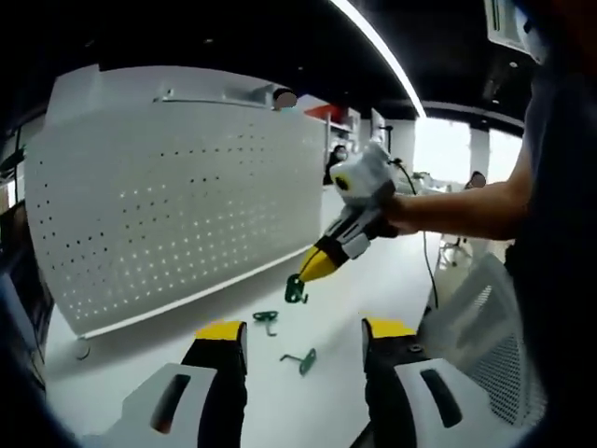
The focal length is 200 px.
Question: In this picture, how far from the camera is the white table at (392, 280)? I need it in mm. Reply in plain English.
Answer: 431 mm, roughly.

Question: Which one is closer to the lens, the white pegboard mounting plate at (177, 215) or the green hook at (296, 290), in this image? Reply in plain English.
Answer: The closer one is the green hook.

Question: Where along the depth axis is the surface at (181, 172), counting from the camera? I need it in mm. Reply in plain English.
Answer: Maybe 280 mm.

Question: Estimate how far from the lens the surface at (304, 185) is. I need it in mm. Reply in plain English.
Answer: About 515 mm.

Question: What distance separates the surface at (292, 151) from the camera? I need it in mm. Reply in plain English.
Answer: Approximately 454 mm.

